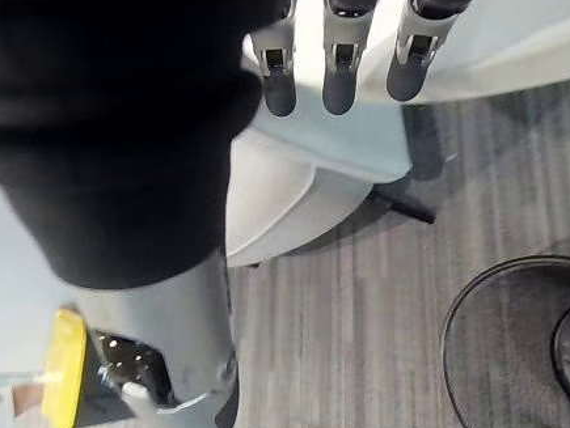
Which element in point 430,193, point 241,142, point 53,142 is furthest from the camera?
point 430,193

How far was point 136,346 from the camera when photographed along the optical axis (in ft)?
0.219

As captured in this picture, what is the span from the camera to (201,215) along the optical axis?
61 mm

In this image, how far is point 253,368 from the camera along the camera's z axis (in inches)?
44.44

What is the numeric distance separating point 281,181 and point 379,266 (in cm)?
36.5

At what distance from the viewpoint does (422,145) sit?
793 millimetres

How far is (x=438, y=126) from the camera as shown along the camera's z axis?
0.775m

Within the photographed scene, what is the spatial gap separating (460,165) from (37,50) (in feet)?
2.529

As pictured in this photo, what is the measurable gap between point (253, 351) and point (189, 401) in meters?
1.132

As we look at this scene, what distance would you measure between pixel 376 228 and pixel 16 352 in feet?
4.306

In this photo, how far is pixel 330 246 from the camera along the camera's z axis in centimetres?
95.2

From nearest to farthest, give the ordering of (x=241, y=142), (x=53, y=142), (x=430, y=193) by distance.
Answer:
(x=53, y=142)
(x=241, y=142)
(x=430, y=193)

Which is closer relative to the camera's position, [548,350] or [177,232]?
[177,232]

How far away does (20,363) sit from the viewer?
4.468ft

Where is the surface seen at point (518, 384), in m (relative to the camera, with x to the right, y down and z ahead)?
(0.345, 0.251, 0.591)

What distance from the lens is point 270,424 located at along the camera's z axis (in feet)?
3.361

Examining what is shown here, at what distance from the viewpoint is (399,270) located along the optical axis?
0.792 m

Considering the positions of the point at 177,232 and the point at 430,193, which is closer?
the point at 177,232

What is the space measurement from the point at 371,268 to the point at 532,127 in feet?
1.285

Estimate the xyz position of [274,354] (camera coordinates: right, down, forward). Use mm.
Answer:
(-27, 374, 1064)

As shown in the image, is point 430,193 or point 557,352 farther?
point 430,193

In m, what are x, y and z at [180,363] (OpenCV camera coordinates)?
(-0.018, 0.026, 0.069)

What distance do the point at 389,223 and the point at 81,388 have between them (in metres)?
1.026
